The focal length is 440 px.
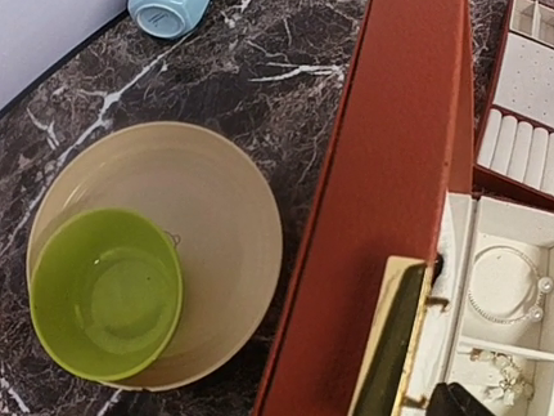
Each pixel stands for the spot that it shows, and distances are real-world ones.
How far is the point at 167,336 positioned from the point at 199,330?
4.6cm

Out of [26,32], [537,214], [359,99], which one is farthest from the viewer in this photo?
[26,32]

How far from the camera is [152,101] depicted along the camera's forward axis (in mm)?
375

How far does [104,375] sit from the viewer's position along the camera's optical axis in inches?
9.59

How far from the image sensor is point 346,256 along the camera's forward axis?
0.289ft

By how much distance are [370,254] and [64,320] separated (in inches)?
10.33

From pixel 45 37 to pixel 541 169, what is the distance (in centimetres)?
47.8

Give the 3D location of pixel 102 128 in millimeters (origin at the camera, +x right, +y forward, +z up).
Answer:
(-158, 373, 70)

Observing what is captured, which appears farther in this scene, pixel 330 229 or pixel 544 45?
pixel 544 45

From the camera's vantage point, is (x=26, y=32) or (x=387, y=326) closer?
(x=387, y=326)

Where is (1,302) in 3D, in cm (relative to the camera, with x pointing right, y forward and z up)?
(-23.6, 32.4, -8.4)

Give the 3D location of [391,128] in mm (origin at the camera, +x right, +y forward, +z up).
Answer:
(26, 96, 18)

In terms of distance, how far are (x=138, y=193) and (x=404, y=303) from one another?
0.291 m

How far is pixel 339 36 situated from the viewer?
37.9 centimetres

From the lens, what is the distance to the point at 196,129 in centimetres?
32.6

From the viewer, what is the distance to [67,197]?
330mm

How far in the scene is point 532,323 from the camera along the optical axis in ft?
0.880

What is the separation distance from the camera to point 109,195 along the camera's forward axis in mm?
335

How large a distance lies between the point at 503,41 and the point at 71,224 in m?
0.377

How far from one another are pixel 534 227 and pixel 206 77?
0.293 meters

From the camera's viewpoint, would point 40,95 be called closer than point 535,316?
No

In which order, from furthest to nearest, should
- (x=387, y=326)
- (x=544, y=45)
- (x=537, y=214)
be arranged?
(x=544, y=45), (x=537, y=214), (x=387, y=326)

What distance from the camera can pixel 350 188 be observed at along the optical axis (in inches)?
3.70
